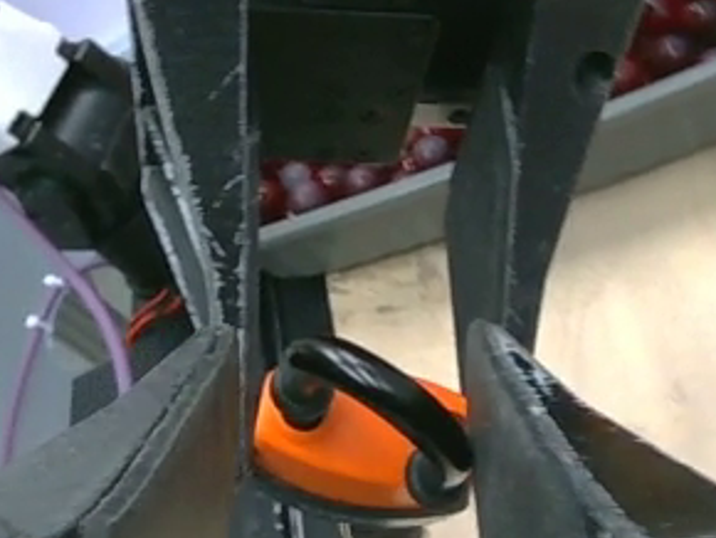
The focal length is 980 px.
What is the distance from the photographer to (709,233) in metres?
0.418

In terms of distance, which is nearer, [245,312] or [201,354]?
[201,354]

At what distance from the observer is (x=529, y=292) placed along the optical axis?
17.8 centimetres

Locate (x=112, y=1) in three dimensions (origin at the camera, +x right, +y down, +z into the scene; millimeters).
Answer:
(-199, -217, 777)

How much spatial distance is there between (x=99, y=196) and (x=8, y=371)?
7.46 inches

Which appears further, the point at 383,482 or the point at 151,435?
the point at 383,482

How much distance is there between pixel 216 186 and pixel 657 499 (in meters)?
0.105

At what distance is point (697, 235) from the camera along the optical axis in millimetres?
420

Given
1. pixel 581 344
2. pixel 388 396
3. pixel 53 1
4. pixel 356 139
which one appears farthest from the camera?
pixel 53 1

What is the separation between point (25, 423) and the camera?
573mm

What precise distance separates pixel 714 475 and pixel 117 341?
329 millimetres

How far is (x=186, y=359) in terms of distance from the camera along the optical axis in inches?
4.90

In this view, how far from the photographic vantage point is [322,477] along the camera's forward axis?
0.556 feet

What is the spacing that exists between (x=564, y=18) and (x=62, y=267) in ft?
1.693

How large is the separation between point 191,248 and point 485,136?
0.062 m

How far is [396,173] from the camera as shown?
475mm

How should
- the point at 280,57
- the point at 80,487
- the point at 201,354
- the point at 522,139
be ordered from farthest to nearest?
1. the point at 280,57
2. the point at 522,139
3. the point at 201,354
4. the point at 80,487

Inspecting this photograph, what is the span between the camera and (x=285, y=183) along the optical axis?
495 mm

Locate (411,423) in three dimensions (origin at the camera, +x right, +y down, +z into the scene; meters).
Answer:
(0.008, 0.024, 0.151)

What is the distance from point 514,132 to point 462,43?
0.032 meters

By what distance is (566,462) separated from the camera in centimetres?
9.0

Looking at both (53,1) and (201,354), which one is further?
(53,1)

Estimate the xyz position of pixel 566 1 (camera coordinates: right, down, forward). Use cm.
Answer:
(3.5, -4.6, 16.3)
